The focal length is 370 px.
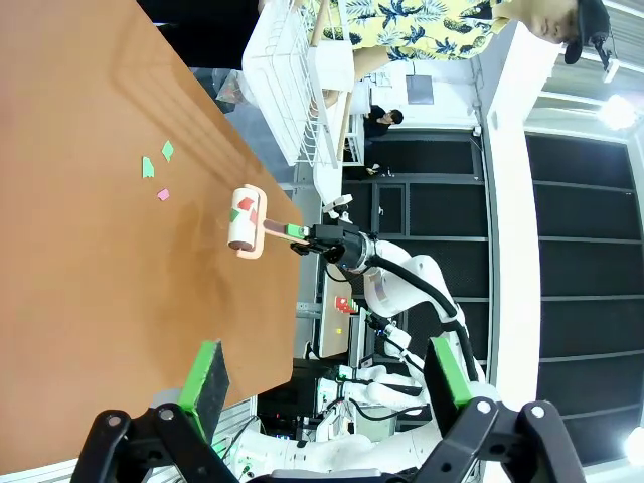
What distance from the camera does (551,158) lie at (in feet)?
10.253

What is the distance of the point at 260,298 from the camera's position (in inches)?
36.36

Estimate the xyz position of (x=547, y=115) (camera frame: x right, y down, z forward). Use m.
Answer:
(2.357, -1.373, 3.121)

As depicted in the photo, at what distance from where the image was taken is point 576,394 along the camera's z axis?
8.224ft

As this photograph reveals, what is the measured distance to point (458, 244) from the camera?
3237 millimetres

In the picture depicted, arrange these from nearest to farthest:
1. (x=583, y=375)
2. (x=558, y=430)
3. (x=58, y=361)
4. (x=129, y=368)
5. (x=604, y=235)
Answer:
(x=558, y=430) → (x=58, y=361) → (x=129, y=368) → (x=583, y=375) → (x=604, y=235)

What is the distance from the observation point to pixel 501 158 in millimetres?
3189

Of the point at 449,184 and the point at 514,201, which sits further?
the point at 449,184

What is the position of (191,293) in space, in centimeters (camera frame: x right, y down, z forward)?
(-22.5, 8.0, 60.0)

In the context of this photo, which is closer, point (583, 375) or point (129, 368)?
point (129, 368)

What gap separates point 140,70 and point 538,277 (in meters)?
3.281

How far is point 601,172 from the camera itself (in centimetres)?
296.5

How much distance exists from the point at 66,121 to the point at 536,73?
3194mm

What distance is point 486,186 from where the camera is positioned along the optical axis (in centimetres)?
330.8

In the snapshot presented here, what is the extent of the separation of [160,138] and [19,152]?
25.6 centimetres

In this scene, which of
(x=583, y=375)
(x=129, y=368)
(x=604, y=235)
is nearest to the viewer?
(x=129, y=368)

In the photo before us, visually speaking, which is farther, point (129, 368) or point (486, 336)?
point (486, 336)

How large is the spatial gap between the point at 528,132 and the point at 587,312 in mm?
1902

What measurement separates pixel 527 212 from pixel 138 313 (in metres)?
3.365

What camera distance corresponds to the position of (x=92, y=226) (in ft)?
1.204

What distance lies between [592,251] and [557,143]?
1.181 metres

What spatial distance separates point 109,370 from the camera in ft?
1.268

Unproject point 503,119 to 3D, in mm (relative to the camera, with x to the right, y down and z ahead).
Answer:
(1813, -1273, 3178)
